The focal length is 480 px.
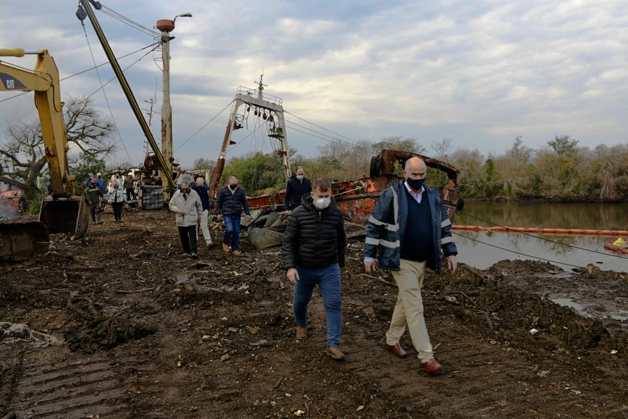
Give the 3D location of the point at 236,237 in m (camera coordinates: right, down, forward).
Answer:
(-1.70, 0.61, 10.60)

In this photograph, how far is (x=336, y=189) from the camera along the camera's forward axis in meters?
17.2

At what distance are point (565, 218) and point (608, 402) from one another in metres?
25.8

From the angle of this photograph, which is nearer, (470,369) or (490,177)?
(470,369)

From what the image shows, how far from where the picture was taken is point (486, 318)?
6238mm

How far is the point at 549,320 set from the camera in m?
6.35

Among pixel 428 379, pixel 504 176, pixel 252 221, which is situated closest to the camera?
pixel 428 379

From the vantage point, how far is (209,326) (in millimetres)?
5695

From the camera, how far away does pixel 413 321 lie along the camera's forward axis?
440 centimetres

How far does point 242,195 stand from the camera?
1030 centimetres

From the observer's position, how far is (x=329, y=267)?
15.7 ft

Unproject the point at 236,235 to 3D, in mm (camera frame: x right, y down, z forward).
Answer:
(-1714, 564, 10570)

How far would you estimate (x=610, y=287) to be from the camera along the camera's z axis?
9.08 meters

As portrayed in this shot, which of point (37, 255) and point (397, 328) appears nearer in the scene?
point (397, 328)

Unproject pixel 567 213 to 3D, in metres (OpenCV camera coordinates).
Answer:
(15.82, 0.23, 29.89)

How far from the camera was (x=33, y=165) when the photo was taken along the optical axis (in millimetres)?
31719

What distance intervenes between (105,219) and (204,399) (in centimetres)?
1644

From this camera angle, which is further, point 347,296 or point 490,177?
point 490,177

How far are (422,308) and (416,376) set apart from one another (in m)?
0.62

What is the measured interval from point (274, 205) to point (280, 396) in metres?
12.1

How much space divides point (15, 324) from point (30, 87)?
5.69 metres

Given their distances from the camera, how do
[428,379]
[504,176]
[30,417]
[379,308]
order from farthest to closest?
1. [504,176]
2. [379,308]
3. [428,379]
4. [30,417]

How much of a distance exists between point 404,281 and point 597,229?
21.3m
